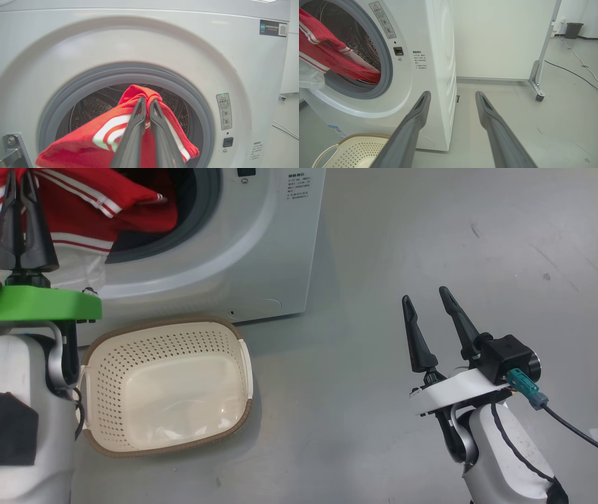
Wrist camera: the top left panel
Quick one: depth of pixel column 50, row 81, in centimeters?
15.5 centimeters.
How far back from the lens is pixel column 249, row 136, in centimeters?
20.7 centimeters.
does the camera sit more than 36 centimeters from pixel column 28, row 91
No.
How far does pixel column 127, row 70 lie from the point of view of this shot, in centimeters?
16.6 centimeters.
